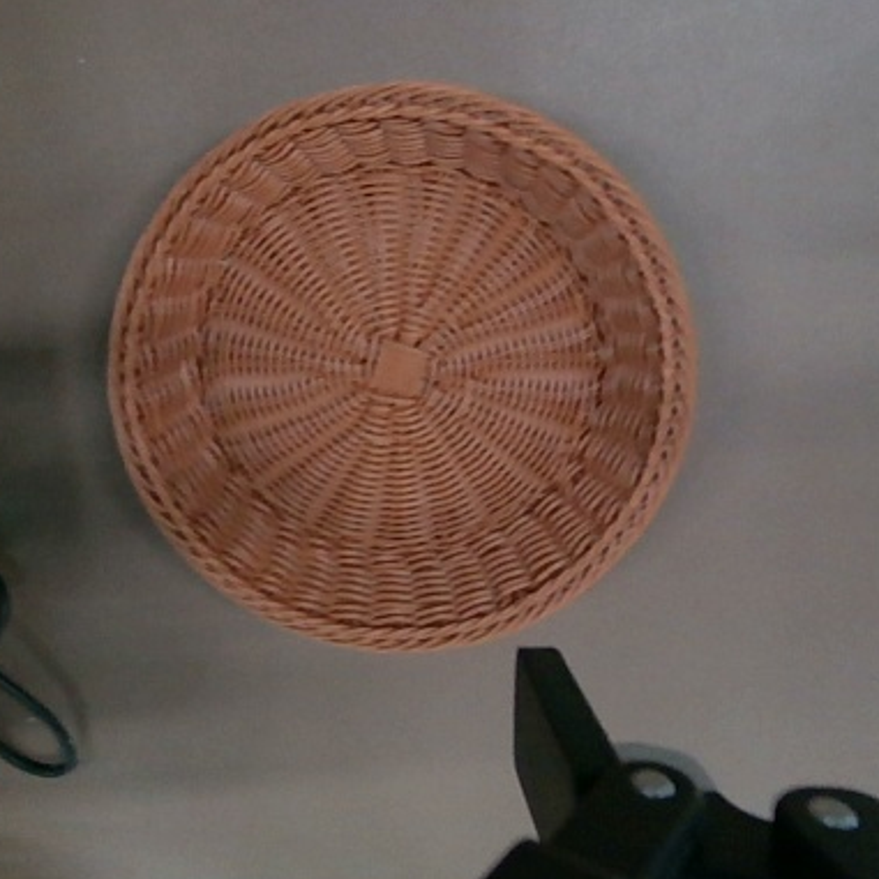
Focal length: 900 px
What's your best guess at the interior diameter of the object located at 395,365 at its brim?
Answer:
27 centimeters.
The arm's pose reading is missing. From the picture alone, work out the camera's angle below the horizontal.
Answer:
72 degrees.
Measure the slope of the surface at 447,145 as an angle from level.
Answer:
63 degrees.
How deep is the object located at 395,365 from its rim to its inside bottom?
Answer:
5 centimeters.
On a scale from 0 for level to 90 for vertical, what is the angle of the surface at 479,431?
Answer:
2 degrees.
